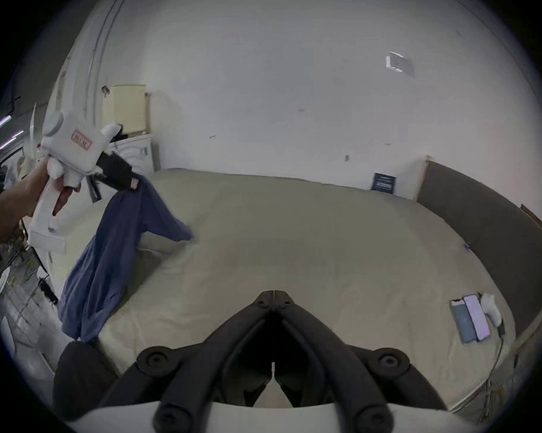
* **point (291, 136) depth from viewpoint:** 102.1 cm
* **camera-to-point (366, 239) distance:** 49.6 cm
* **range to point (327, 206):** 70.8 cm
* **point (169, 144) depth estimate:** 123.9 cm
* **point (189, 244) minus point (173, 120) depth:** -68.2 cm
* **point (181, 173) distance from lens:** 109.0 cm
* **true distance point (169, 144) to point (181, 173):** 44.1 cm
